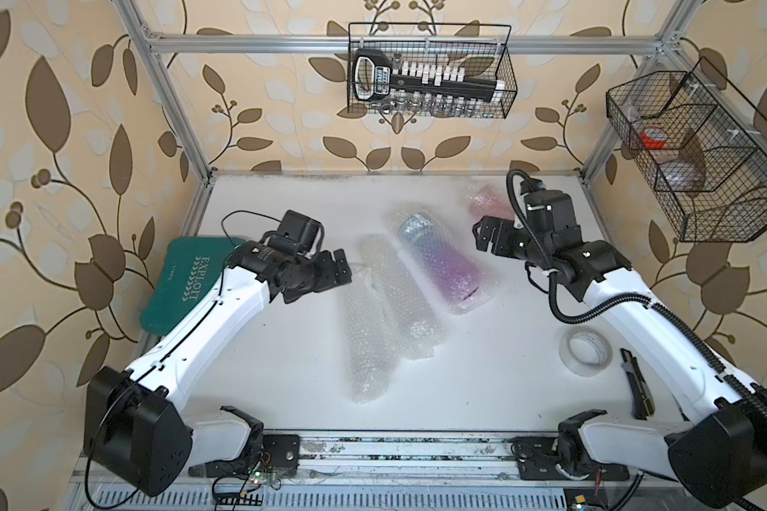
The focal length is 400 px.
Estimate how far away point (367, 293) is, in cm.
90.2
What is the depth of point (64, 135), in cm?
72.6
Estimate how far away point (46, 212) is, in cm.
68.4
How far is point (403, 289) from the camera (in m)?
0.890
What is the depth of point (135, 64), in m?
0.940
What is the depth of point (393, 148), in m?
1.198
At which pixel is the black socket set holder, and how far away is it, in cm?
(376, 77), 86.1 cm
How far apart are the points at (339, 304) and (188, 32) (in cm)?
72.3
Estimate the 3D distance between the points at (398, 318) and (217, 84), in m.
0.740
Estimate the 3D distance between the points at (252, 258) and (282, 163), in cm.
73.1
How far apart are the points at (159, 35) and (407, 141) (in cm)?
67.5
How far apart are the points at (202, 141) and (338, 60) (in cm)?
49.6
